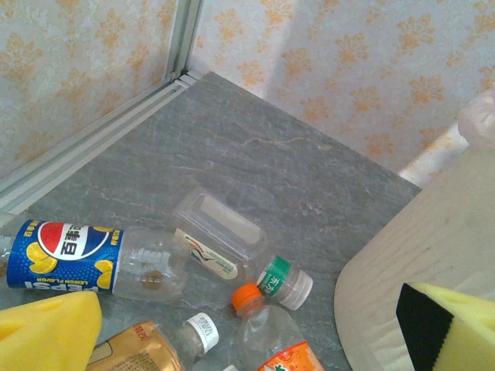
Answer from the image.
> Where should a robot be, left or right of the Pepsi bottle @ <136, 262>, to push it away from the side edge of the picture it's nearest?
left
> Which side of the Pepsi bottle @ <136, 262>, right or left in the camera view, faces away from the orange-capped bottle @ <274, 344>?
left
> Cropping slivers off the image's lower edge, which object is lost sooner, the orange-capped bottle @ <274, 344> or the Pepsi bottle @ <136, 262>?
the orange-capped bottle
